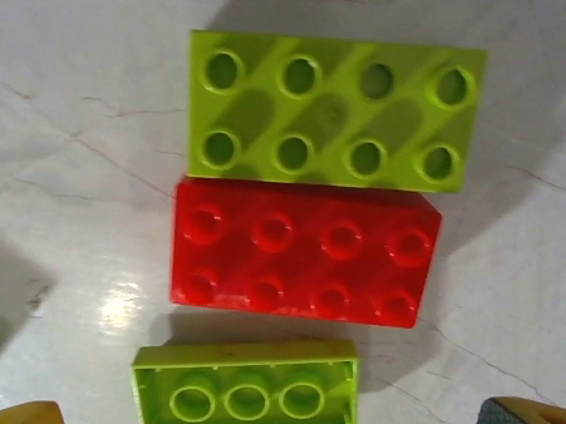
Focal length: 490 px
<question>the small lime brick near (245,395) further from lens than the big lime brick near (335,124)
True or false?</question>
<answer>True.</answer>
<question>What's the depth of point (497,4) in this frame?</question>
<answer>Approximately 12.2 centimetres.</answer>
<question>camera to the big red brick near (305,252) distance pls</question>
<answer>Approximately 11.7 centimetres.</answer>
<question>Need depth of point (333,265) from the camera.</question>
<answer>Approximately 11.8 centimetres.</answer>
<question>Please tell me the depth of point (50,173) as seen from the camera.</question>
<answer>Approximately 13.1 centimetres.</answer>
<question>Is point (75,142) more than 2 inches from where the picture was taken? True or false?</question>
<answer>True.</answer>
